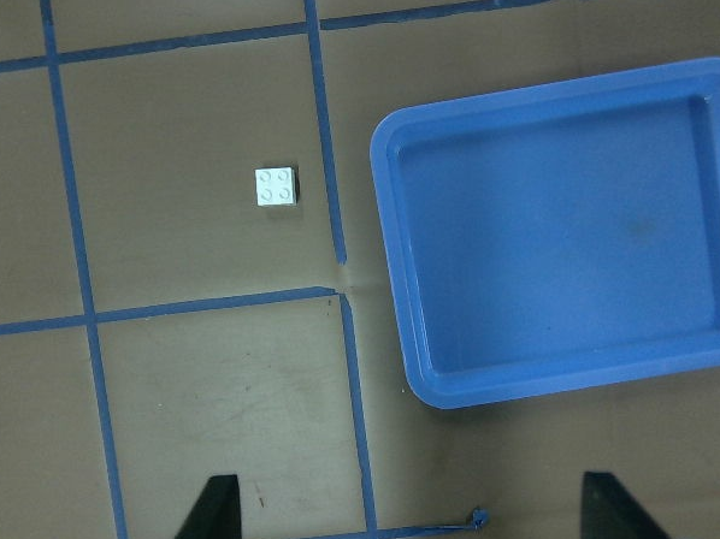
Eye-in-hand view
Prompt: Based on this photo, what's the distance between pixel (519, 93) and the tray near (572, 229)? Round it.
Response: Best guess: 13 cm.

Prompt: What's the z-distance of pixel (385, 39) from the camera? Round it.
Response: I'd estimate 51 cm.

Prompt: Tell me the distance between the camera and the tray near (572, 229). Round it.
Response: The tray near (572, 229) sits about 51 cm away.

Prompt: What is the depth value of pixel (206, 119)? Round it.
Response: About 52 cm.

Prompt: What distance is pixel (39, 108) from the camera at? Round it.
Response: About 52 cm.

